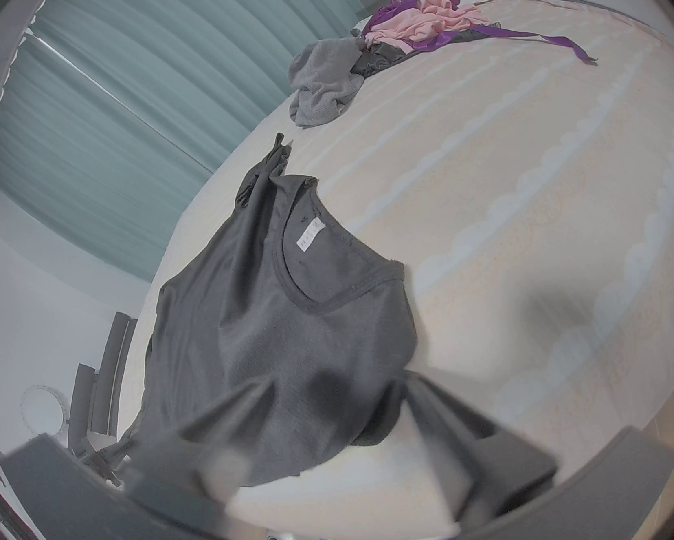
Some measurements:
Based on this photo, what's the distance between the surface at (188, 206) and the surface at (284, 293)? No need to be exact. Answer in a sentence. -> Between the surface at (188, 206) and the surface at (284, 293), the distance is 142 centimeters.
Estimate how far from the lens the surface at (284, 293) is. No need to be exact. Answer in a sentence. -> Seen from the camera, the surface at (284, 293) lies at a depth of 17 centimeters.
i need the depth for the surface at (329, 257)
No need to be exact. Answer in a sentence. -> The image puts the surface at (329, 257) at a depth of 17 centimeters.
What is the distance between the camera and the surface at (220, 285)? No need to be exact. Answer in a sentence. -> The distance from the camera to the surface at (220, 285) is 26 centimeters.
Let me check the distance from the surface at (406, 350) to the surface at (387, 233). No need to be exact. Answer in a sentence. -> The surface at (406, 350) and the surface at (387, 233) sit about 8 centimeters from each other.
So how far is the surface at (377, 237) from the surface at (220, 285)? No need to be exact. Answer in a sentence. -> A string stretched from the surface at (377, 237) to the surface at (220, 285) would measure 22 centimeters.
The surface at (387, 233) is how far from the camera? No need to be exact. Answer in a sentence. -> Measured from the camera, the surface at (387, 233) is 15 centimeters away.
Which is farther out, the surface at (406, 350) or the surface at (377, 237)? Answer in a sentence. -> Between the surface at (406, 350) and the surface at (377, 237), the more distant from the lens is the surface at (377, 237).
